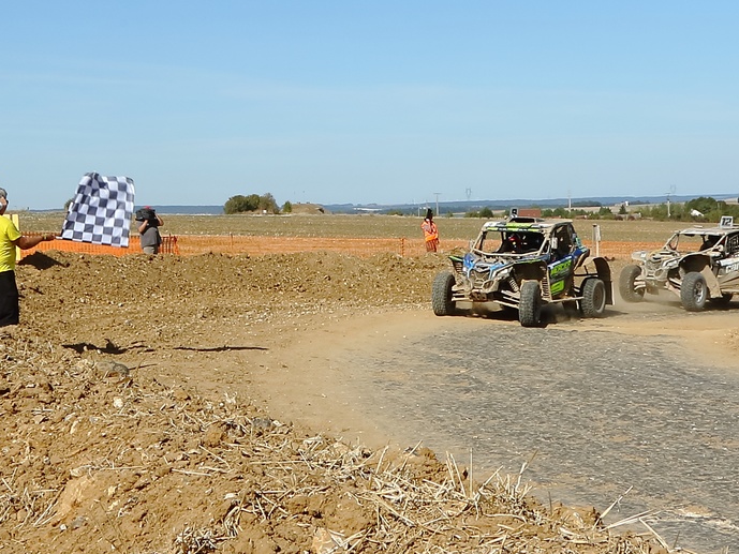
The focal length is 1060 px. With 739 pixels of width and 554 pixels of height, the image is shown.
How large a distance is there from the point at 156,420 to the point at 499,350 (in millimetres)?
8631

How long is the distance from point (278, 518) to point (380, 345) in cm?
990

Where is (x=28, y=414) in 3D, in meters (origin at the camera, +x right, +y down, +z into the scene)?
(-2.17, 0.88, 6.64)

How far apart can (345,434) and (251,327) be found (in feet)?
23.4

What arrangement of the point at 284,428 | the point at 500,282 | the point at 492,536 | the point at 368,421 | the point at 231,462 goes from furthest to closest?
the point at 500,282 > the point at 368,421 > the point at 284,428 > the point at 231,462 > the point at 492,536

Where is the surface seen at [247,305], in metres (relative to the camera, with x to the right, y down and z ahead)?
(-2.15, 0.51, 18.51)

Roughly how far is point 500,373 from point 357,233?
42.7 metres

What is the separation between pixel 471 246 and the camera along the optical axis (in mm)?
18640

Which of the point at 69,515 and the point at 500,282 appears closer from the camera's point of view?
the point at 69,515

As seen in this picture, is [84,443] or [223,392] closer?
[84,443]

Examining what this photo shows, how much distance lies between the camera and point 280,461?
5476mm

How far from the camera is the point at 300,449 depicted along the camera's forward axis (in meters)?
5.82

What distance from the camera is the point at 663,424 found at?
31.7 feet

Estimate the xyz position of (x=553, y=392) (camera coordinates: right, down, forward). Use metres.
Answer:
(1.95, 1.23, 11.32)

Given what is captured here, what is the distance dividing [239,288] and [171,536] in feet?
54.5

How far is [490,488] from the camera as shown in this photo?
5.35m

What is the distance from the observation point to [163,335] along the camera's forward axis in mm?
14482

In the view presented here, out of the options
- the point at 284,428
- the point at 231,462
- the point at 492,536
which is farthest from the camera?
the point at 284,428

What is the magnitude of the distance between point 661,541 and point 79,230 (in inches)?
310

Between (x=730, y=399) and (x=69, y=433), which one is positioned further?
(x=730, y=399)

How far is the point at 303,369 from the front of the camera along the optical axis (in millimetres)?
12496

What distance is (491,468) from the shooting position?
784cm

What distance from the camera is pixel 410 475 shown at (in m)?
5.47
